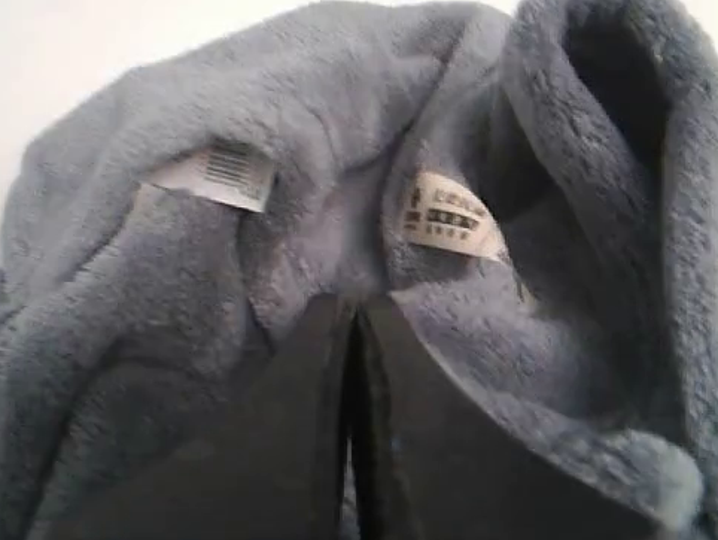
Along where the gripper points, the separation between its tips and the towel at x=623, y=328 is 5.9 cm.
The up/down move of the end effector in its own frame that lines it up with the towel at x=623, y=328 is 2.6 cm down.
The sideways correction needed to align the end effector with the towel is 6.9 cm right.
